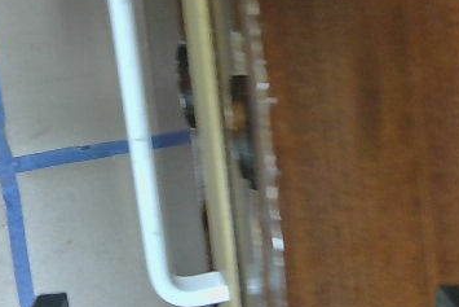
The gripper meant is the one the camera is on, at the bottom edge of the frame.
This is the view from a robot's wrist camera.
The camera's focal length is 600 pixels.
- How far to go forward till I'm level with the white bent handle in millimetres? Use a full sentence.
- Moving straight along its axis, the tool tip reaches the level of the white bent handle after 78 millimetres.
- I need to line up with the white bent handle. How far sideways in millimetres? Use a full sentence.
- Laterally, the white bent handle lies away from the gripper tips by 12 millimetres to the left.
